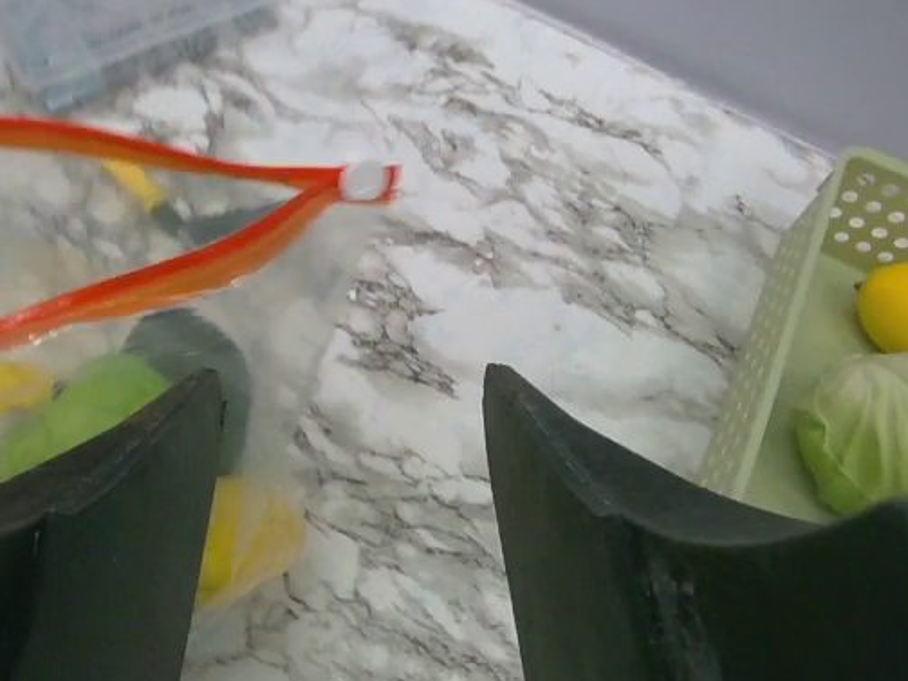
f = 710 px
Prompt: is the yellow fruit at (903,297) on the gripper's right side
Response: yes

